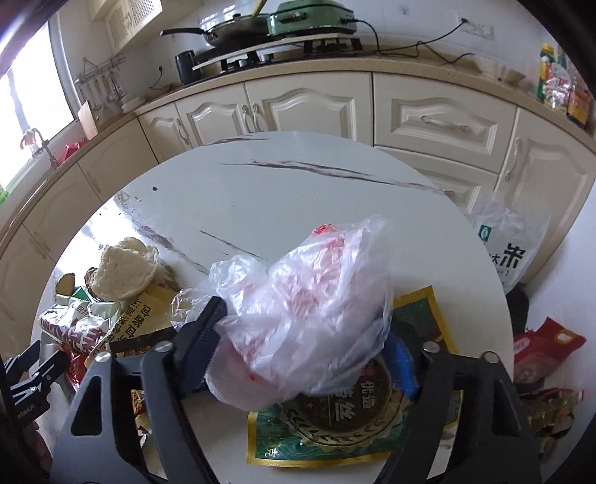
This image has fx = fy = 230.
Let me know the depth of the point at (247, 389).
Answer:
86 mm
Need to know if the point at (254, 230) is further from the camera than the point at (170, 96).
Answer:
No
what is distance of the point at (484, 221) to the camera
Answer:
512 mm
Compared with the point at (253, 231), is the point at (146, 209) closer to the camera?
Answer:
No
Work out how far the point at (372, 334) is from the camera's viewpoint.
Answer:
82 mm
